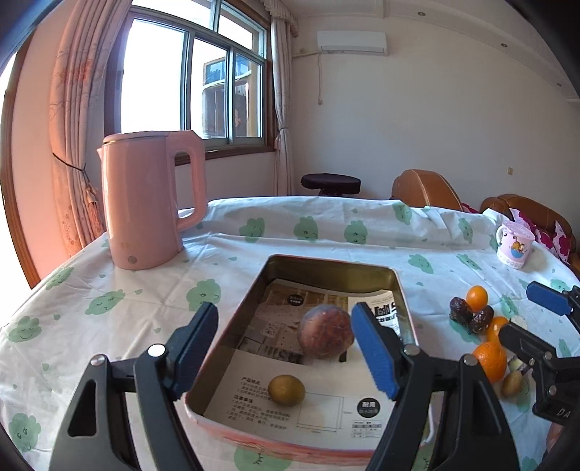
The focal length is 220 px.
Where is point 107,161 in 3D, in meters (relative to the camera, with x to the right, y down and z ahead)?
(-0.264, -0.129, 0.234)

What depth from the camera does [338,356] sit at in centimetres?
18.1

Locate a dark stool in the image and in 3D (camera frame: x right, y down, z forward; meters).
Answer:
(330,179), at (0.451, -0.658, 2.046)

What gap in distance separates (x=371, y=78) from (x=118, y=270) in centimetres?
273.7

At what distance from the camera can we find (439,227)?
0.386 m

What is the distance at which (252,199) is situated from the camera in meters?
0.442

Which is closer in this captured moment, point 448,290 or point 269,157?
point 448,290

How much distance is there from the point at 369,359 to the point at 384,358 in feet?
0.049

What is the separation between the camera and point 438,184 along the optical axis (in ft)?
3.820

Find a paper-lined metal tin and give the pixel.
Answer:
(397, 286)

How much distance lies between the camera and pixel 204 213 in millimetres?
356

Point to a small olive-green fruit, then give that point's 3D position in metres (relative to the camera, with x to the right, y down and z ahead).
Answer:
[285, 390], at (0.001, 0.100, 0.133)

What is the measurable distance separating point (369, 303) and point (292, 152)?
2.519m

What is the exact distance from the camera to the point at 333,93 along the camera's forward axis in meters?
2.022

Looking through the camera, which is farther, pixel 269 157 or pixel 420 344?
pixel 269 157

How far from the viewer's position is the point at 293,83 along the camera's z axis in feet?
6.829

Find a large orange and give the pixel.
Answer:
(489, 361)

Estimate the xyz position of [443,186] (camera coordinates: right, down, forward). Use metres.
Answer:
(1.053, -0.403, 1.144)

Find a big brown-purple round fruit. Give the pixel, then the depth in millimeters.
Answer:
(325, 336), 160 millimeters

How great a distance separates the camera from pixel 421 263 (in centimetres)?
33.1

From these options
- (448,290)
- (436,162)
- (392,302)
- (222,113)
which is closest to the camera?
(392,302)

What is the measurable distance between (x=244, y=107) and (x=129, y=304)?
2143mm

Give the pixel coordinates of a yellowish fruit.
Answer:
(512, 383)
